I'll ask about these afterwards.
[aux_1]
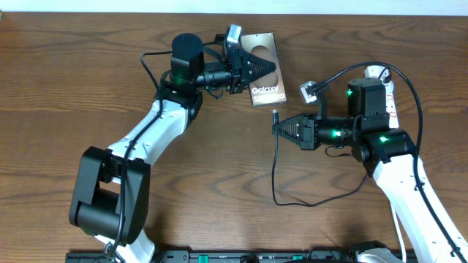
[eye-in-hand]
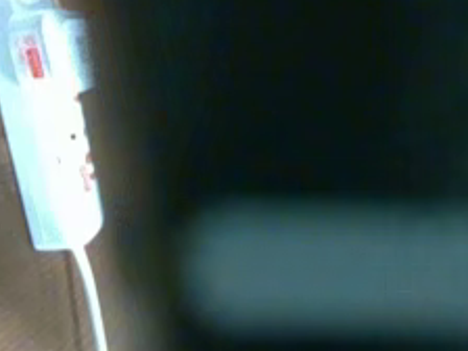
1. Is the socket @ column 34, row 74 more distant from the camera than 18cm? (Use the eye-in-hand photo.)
Yes.
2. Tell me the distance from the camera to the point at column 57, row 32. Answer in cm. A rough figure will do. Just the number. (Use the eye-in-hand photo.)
43
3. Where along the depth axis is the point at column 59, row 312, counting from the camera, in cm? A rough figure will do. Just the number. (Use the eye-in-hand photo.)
50
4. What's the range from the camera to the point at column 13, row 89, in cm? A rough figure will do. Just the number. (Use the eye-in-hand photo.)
45
